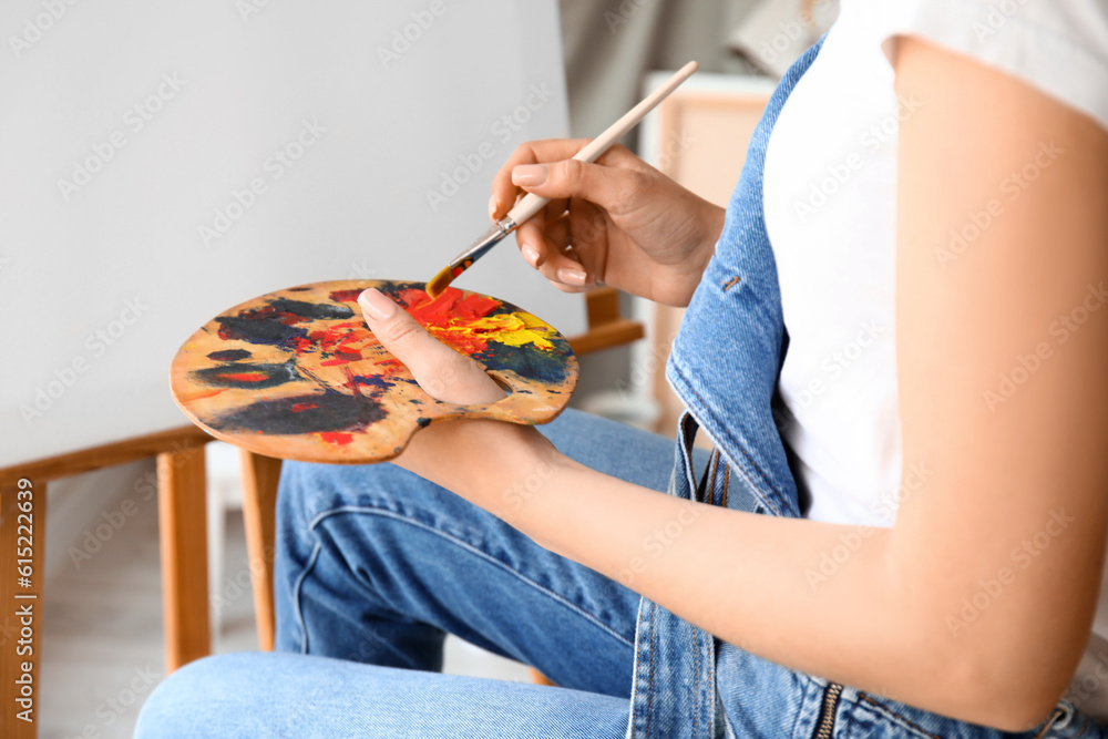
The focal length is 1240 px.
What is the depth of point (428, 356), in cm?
68.4
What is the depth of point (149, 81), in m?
0.828
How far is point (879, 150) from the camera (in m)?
0.593
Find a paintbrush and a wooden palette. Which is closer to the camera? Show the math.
Paintbrush: at (537, 202), depth ≈ 84.4 cm
Wooden palette: at (354, 377), depth ≈ 71.4 cm
Compare the depths: 71.4 < 84.4
Closer: wooden palette
